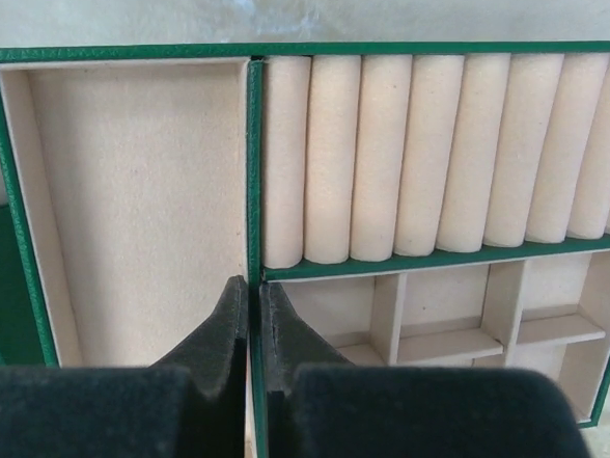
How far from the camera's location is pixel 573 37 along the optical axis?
22.6cm

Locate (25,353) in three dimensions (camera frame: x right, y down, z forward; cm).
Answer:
(-12.2, 5.4, 18.3)

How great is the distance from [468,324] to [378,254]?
0.064m

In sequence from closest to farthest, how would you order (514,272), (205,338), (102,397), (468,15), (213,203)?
(102,397)
(205,338)
(213,203)
(514,272)
(468,15)

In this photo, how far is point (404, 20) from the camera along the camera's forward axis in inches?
8.45

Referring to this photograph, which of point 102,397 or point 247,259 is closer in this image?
point 102,397

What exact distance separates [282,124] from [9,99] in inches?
2.83

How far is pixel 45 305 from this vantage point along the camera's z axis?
5.12 inches

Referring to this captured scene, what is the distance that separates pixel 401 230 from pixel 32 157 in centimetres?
11.0

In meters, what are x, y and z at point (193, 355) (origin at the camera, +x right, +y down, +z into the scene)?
(-0.021, 0.023, 0.081)

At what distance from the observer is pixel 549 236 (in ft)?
0.488

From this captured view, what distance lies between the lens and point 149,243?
0.144 metres

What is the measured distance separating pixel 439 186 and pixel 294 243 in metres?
0.045

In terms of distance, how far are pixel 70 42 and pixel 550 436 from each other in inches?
9.26

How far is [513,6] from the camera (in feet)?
0.724

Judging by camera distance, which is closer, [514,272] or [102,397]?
[102,397]

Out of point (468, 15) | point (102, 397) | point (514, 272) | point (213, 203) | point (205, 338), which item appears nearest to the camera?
point (102, 397)

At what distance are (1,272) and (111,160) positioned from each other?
97 mm

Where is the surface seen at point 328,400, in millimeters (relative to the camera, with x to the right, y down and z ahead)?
(2, 12, 33)

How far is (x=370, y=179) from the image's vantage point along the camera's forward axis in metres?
0.131

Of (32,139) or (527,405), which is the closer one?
(527,405)

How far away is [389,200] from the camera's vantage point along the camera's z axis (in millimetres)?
134

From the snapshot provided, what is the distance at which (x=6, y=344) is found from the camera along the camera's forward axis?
173 mm
